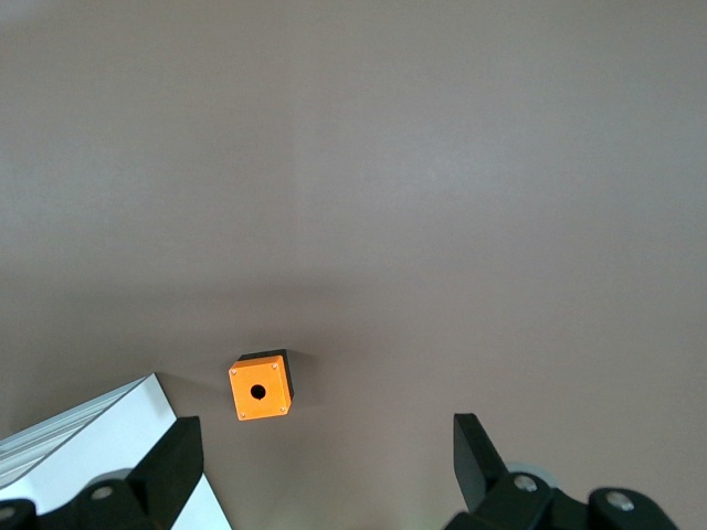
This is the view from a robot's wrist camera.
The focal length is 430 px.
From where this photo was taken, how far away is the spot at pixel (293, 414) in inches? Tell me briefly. Around 26.3 inches.
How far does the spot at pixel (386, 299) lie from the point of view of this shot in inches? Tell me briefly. Looks like 25.3 inches.
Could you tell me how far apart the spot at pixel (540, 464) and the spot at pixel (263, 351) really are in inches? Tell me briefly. I get 18.5 inches.
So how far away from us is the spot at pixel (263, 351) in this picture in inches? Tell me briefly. Roughly 25.9 inches.
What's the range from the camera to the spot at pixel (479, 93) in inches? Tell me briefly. Somewhere near 23.7 inches.
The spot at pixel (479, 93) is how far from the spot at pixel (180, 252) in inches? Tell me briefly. Close to 19.5 inches.
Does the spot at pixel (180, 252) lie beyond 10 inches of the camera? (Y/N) Y
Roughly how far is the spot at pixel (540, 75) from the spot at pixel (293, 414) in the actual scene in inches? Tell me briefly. It comes to 24.4 inches.
